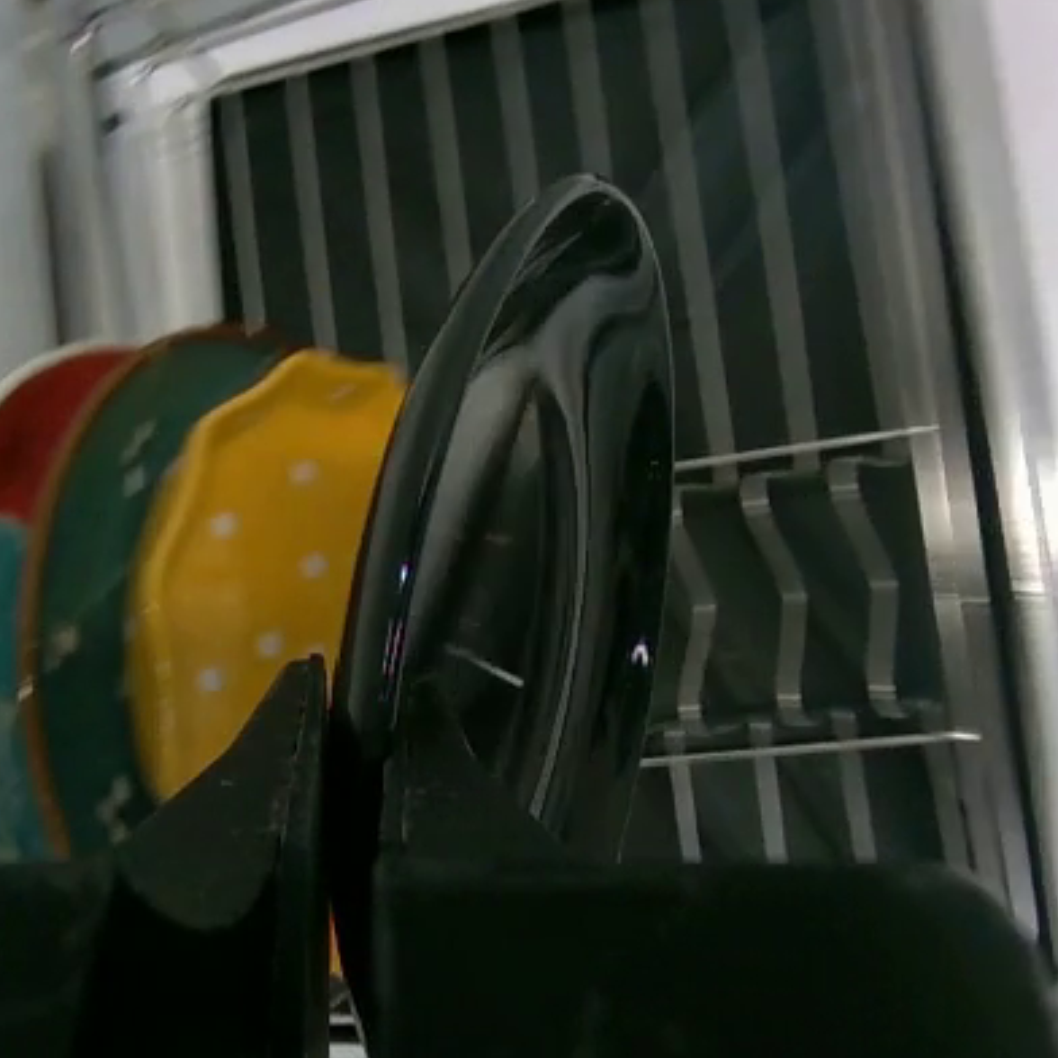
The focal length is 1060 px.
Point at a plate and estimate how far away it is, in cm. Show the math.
Pixel: (125, 441)
Endpoints: (46, 821), (190, 332)
Size in the image = sqrt((190 - 46)^2 + (821 - 332)^2) = 510 px
Actual size: about 14.1 cm
Distance = focal length * actual size / size in the image = 1060 * 14.1 / 510 = 29.3 cm
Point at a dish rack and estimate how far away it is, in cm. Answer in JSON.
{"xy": [298, 109], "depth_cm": 45.6}
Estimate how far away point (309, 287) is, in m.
0.453
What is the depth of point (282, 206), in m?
0.458
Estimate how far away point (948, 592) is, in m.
0.367
